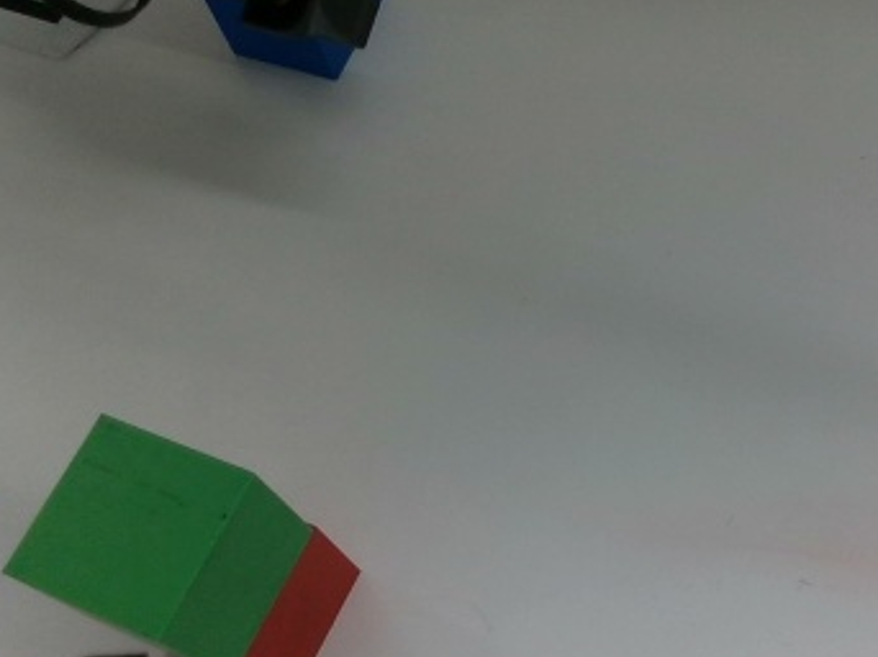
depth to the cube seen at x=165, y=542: 0.31 m.
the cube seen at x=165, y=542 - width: 0.05 m.
